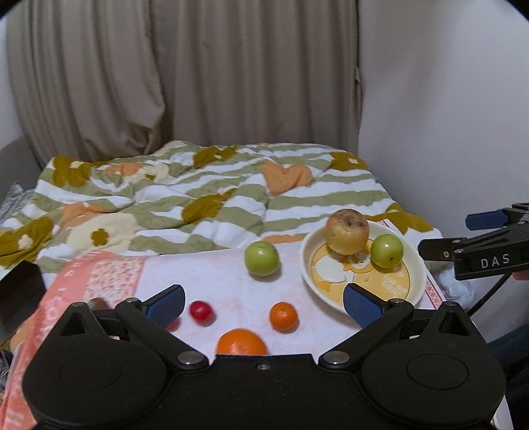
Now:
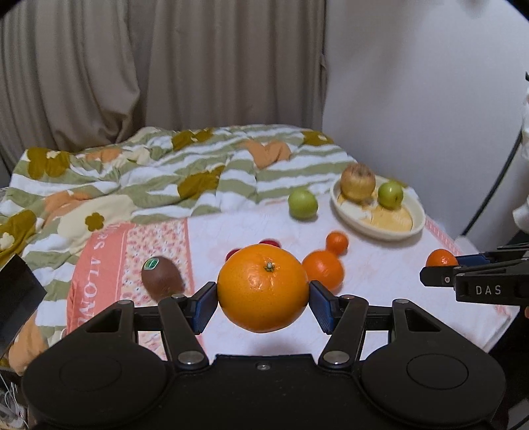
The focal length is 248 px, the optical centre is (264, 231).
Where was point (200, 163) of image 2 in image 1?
[213, 184]
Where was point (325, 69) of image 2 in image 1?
[360, 84]
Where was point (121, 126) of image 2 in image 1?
[148, 138]
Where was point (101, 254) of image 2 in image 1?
[68, 282]
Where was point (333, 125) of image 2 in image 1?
[369, 145]
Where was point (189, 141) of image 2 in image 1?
[211, 158]
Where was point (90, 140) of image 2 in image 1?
[118, 150]
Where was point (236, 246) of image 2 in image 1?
hidden
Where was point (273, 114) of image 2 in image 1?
[307, 132]
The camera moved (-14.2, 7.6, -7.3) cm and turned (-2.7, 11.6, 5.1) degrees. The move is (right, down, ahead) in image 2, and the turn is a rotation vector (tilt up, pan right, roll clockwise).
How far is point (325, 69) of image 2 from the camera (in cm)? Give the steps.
In image 1: (360, 84)
Lens distortion: too large to triangulate
Estimated depth ≈ 121.7 cm
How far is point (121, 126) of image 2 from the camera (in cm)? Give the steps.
In image 1: (148, 138)
Lens distortion: too large to triangulate
Estimated depth ≈ 112.0 cm
